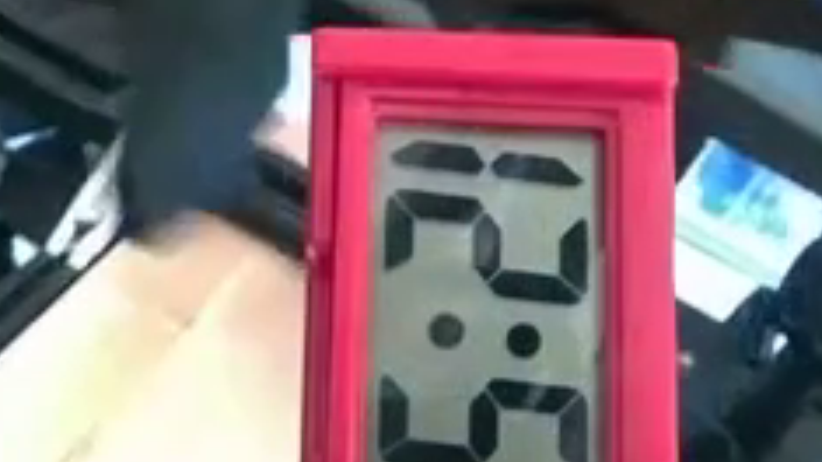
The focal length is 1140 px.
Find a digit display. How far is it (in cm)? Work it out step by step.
Position in the image: (491, 372)
Edge pixels: (369, 376), (599, 376)
Size in pixels = 599 − 369 = 230 px
Actual size ≈ 2.1 cm
Distance = focal length × actual size / size in pixels = 1140 × 2.1 / 230 = 10.4 cm
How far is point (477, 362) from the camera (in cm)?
10.4
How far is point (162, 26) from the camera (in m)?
0.122
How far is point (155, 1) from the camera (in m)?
0.123
